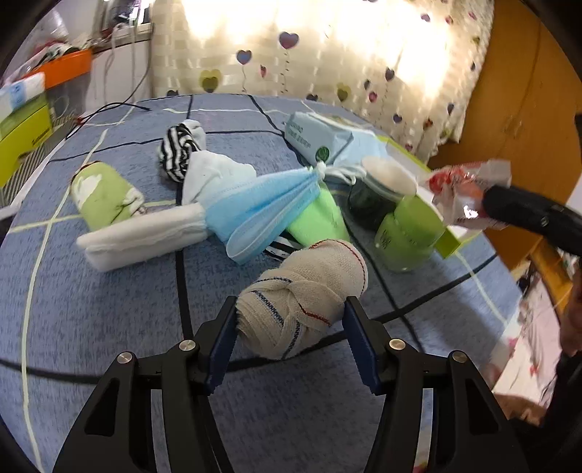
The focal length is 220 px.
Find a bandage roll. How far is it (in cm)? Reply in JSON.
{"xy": [305, 294], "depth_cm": 10.3}
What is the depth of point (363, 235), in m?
0.23
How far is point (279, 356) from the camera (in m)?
0.10
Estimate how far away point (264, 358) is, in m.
0.13
